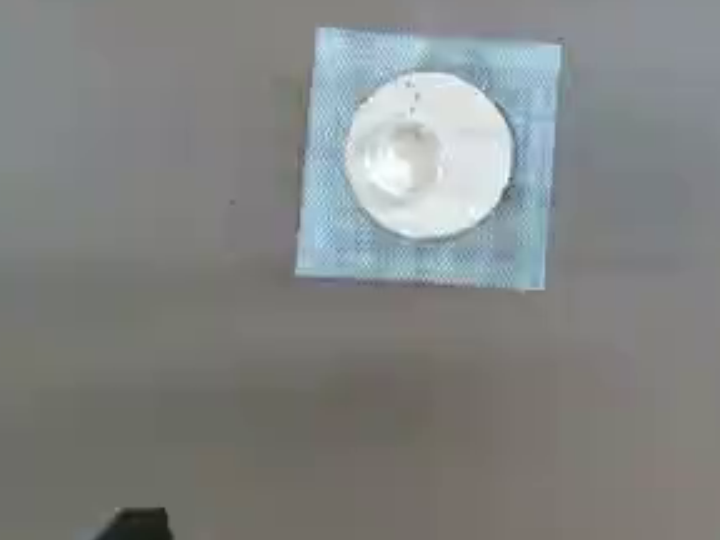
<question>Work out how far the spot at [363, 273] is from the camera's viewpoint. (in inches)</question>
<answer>19.8 in</answer>
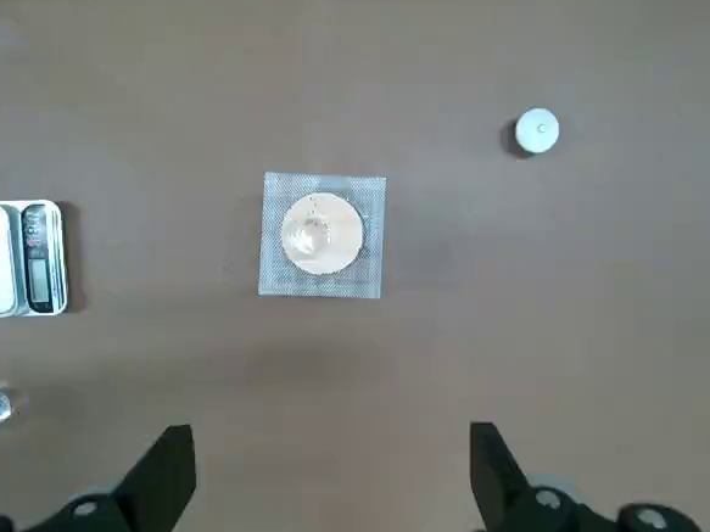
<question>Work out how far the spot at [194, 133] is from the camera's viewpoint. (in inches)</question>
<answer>23.8 in</answer>
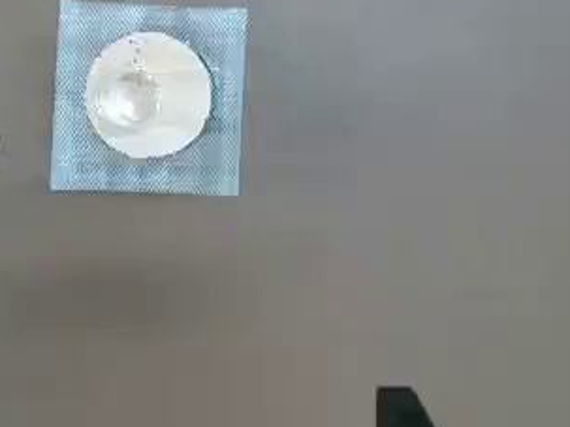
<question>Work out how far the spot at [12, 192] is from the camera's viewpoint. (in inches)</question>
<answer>23.4 in</answer>
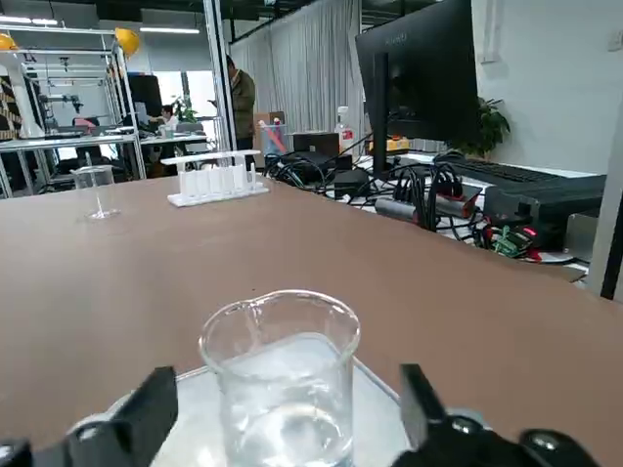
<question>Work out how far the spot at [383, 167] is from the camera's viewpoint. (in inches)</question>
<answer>42.5 in</answer>
